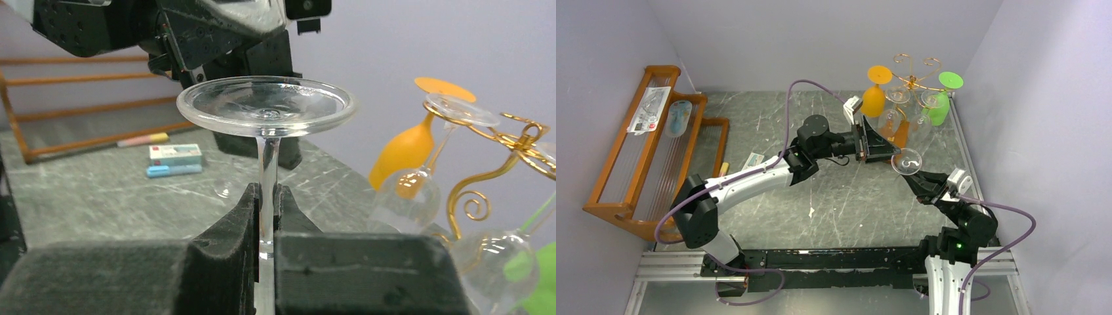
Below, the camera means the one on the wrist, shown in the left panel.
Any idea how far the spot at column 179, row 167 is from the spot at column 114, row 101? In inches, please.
14.0 inches
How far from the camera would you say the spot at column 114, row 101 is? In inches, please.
32.3 inches
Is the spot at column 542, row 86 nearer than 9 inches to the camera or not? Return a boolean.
false
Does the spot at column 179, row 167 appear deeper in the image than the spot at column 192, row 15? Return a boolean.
true
